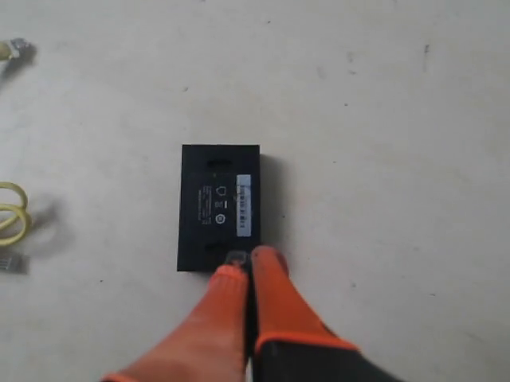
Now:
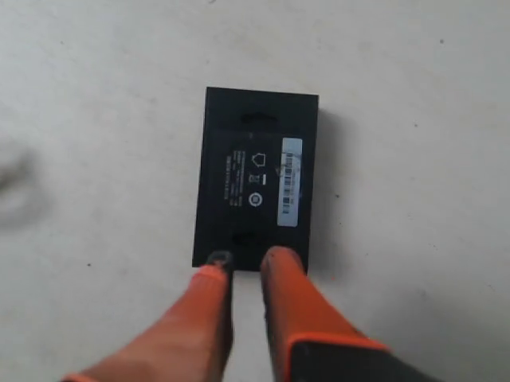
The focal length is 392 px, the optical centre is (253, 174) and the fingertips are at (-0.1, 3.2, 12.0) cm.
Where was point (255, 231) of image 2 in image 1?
[221, 241]
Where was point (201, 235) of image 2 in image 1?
[182, 247]
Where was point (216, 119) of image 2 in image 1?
[190, 166]
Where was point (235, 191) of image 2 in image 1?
[205, 214]
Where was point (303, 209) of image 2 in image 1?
[254, 223]
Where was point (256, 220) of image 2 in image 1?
[221, 234]
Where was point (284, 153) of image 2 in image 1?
[238, 185]
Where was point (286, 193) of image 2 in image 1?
[241, 213]
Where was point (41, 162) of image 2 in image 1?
[66, 207]
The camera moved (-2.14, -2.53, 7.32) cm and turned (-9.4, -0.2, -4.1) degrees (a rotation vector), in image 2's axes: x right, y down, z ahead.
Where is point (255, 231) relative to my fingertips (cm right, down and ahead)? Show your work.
Same point in image 1: (221, 241)
Lens distortion: small
Corrected for the turn = (221, 241) rotated by (9.4, 0.2, 4.1) degrees = (220, 174)
Shift in y = 174 - 231 = -57 px
Pixels from centre = 174 - 174 = 0 px
Depth = (focal length · move down - pixels from centre · move ahead) / shift = (392 · (-2.53) - 0 · 7.32) / (-57) = (-991.76 - 0) / (-57) = -991.76 / (-57) = 17.4 cm
Right of the camera = (x - centre x) · depth / focal length = (255 - 253) · 17.4 / 392 = 0.1 cm
Down from the camera = (y - centre y) · depth / focal length = (231 - 174) · 17.4 / 392 = 2.5 cm
Offset = (right, down, depth) - fingertips = (0.1, 2.5, 17.4) - (-0.1, 3.2, 12.0) = (0.2, -0.7, 5.4) cm
Between the fingers? no
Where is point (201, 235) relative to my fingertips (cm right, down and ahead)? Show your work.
Same point in image 1: (182, 247)
Lens distortion: small
Corrected for the turn = (182, 247) rotated by (9.4, 0.2, 4.1) degrees = (182, 177)
Shift in y = 177 - 235 = -58 px
Pixels from centre = 177 - 174 = 3 px
Depth = (focal length · move down - pixels from centre · move ahead) / shift = (392 · (-2.53) - 3 · 7.32) / (-58) = (-991.76 - 21.96) / (-58) = -1013.72 / (-58) = 17.5 cm
Right of the camera = (x - centre x) · depth / focal length = (201 - 253) · 17.5 / 392 = -2.3 cm
Down from the camera = (y - centre y) · depth / focal length = (235 - 174) · 17.5 / 392 = 2.7 cm
Offset = (right, down, depth) - fingertips = (-2.3, 2.7, 17.5) - (-0.1, 3.2, 12.0) = (-2.2, -0.5, 5.5) cm
Between the fingers? no
